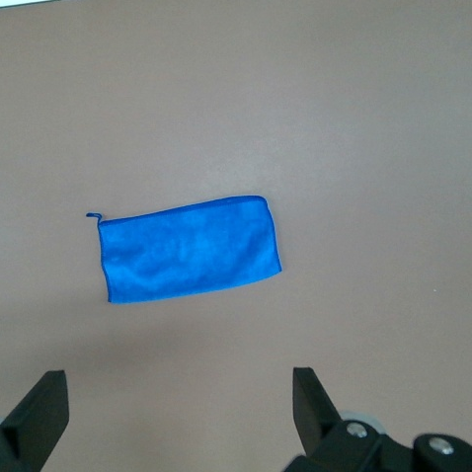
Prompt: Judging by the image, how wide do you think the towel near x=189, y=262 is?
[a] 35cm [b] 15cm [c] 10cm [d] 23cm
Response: [b]

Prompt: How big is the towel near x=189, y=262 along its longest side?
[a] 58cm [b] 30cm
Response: [b]

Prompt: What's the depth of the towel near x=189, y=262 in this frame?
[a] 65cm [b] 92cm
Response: [a]

